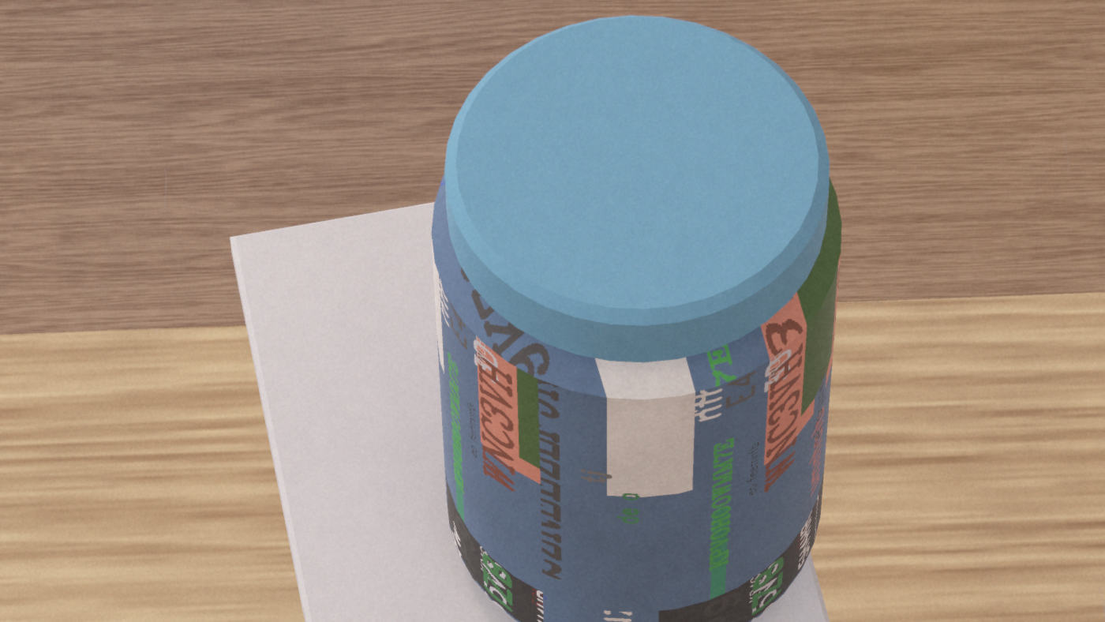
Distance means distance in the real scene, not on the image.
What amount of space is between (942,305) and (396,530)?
16.09 inches

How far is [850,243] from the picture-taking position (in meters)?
2.125

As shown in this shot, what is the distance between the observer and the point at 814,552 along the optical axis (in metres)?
1.169

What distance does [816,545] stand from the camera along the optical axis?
3.841 ft

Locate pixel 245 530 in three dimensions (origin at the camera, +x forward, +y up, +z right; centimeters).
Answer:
(117.5, -5.9, -8.3)

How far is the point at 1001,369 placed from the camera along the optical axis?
120.2 centimetres

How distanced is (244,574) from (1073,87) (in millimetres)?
1083

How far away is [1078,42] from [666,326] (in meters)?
1.495

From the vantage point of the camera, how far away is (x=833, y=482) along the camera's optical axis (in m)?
1.182

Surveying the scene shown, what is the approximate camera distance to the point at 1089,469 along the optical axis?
1183mm

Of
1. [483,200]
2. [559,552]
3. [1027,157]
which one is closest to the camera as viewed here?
[483,200]

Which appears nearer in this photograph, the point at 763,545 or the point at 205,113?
the point at 763,545

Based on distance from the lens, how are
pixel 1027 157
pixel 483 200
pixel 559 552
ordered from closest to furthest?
pixel 483 200 → pixel 559 552 → pixel 1027 157

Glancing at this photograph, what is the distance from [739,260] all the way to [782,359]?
2.5 cm

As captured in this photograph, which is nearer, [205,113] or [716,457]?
[716,457]

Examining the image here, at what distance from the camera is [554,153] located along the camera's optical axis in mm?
743

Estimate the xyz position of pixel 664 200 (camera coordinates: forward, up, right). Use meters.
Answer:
(0.737, 0.019, 0.019)

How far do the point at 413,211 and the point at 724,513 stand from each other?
12.9 centimetres

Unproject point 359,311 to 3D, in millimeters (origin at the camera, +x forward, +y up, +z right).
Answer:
(862, 0, -38)

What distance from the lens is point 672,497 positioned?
0.765 meters

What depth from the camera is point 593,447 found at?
752mm

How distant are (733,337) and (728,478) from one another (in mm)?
40

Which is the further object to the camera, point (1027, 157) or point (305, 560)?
point (1027, 157)
